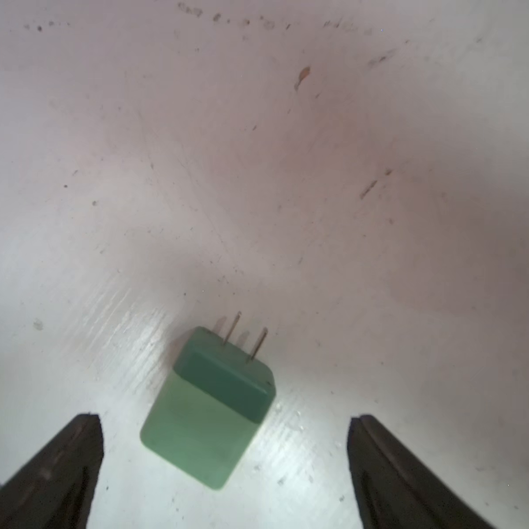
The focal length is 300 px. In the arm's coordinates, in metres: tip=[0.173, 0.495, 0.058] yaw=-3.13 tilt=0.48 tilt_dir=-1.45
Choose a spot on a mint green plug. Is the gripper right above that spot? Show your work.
Mint green plug: pixel (210, 408)
Going straight down, the gripper lands at: (237, 406)
Gap right in the picture ≈ -0.010 m
Gap up in the picture ≈ -0.001 m
Picture right, in the arm's axes = (cos(yaw), sin(yaw)) = (cos(-3.13), sin(-3.13)) = (-1.000, -0.012)
Picture up, in the arm's axes = (-sin(yaw), cos(yaw)) = (0.012, -1.000)
Move = gap right × picture right + gap up × picture up = -0.010 × (-1.000, -0.012) + (-0.001) × (0.012, -1.000) = (0.010, 0.001) m
Target = tip + move = (0.173, 0.495) + (0.010, 0.001) = (0.183, 0.496) m
Length of the move = √(0.010² + 0.001²) = 0.010 m
Lined up (within 0.02 m)? 0.010 < 0.02, so yes
